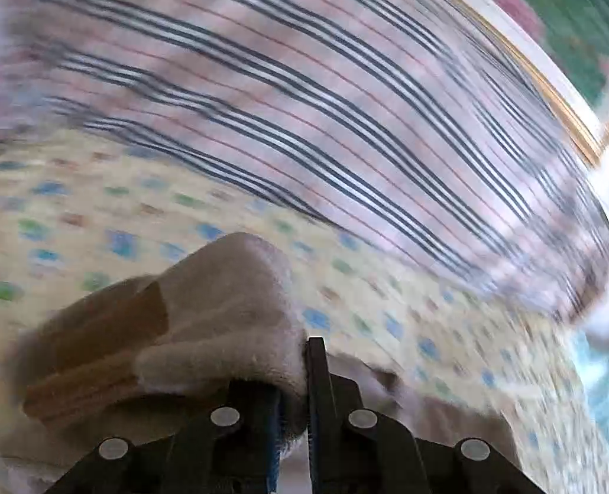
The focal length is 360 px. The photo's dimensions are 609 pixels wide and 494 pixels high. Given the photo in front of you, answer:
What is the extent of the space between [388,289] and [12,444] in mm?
504

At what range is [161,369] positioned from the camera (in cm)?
10.4

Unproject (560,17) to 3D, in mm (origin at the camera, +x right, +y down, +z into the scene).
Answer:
(623, -553, 588)

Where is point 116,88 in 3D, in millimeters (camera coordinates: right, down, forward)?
(-250, -213, 411)

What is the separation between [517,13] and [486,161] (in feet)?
1.35

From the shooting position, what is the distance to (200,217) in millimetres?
438

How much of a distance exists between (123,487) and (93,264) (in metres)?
0.32

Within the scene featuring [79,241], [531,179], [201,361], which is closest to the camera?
[201,361]

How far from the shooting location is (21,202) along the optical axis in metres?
0.31

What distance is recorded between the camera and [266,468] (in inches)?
2.61

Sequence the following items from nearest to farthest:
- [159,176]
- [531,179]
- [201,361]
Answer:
1. [201,361]
2. [159,176]
3. [531,179]

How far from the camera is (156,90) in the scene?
0.42 m

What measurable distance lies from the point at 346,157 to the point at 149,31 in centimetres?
32.2

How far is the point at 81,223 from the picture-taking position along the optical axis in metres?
0.34

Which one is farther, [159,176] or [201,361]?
[159,176]

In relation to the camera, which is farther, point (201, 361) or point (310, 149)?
point (310, 149)

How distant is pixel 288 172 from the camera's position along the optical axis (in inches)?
20.67

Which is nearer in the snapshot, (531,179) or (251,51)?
(251,51)

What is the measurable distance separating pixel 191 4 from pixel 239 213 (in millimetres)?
287

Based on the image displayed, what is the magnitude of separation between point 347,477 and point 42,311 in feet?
1.01

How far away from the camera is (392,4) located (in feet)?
1.40

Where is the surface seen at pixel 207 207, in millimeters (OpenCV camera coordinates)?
(-125, -51, 457)

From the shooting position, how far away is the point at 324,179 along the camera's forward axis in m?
0.53
